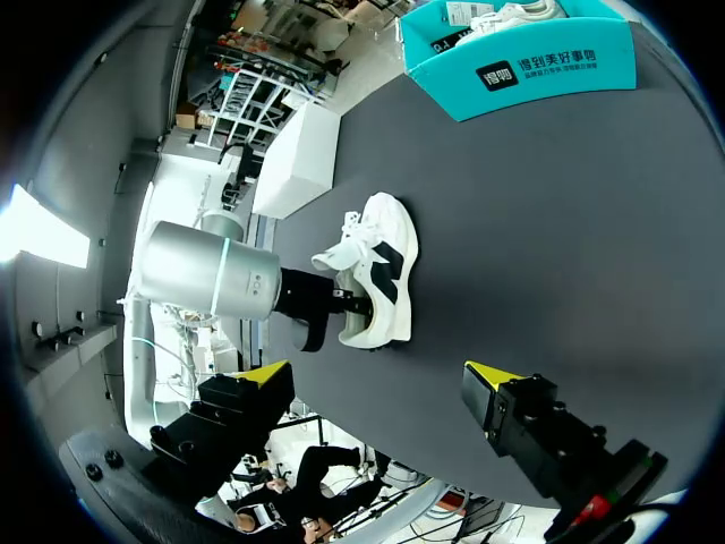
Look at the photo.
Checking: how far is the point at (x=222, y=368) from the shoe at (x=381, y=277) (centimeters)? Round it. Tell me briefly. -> It comes to 477 centimeters.
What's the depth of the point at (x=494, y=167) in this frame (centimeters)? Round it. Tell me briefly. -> Roughly 32 centimeters from the viewpoint.
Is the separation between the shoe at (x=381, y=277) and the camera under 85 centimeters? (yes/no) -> Yes
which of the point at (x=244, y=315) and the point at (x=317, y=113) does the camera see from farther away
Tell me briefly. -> The point at (x=317, y=113) is farther.
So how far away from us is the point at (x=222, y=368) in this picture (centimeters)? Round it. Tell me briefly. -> That's 365 centimeters.
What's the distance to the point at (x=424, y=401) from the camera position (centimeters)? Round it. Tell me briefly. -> It's roughly 38 centimeters from the lens.
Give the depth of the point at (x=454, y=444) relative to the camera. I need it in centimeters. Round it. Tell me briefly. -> 32 centimeters.
